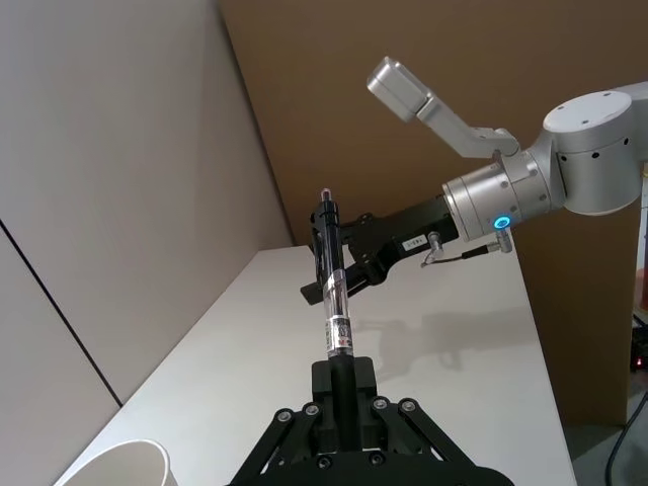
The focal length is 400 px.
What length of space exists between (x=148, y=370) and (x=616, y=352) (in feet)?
3.074

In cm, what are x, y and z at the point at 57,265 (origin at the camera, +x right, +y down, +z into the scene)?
(-30.5, 3.3, 45.0)

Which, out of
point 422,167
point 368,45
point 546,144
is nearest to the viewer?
point 546,144

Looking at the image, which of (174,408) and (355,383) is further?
(174,408)

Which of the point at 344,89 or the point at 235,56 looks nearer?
the point at 344,89

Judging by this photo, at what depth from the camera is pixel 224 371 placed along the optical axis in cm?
52.5

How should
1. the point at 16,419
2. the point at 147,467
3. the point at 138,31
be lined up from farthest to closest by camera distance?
the point at 138,31 > the point at 16,419 > the point at 147,467

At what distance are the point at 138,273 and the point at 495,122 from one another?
64.4 centimetres

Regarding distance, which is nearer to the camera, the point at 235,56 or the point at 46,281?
the point at 46,281

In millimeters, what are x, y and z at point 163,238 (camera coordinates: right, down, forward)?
(-246, 2, 606)

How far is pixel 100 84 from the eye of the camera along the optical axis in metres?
0.523

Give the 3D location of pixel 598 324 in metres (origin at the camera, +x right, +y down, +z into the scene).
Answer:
(0.583, 0.187, 0.842)

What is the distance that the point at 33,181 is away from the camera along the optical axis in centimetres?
43.5

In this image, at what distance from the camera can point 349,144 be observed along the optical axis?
0.807m

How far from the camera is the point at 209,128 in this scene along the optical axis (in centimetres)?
73.1

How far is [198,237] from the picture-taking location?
68.4 centimetres

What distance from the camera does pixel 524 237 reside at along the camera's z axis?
79.6cm

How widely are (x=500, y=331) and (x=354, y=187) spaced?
441 mm

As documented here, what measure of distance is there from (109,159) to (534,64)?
670 millimetres

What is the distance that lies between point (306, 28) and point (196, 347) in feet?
1.899

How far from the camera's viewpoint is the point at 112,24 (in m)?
0.550

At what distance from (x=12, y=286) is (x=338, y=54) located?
1.998 feet

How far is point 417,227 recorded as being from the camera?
0.359m
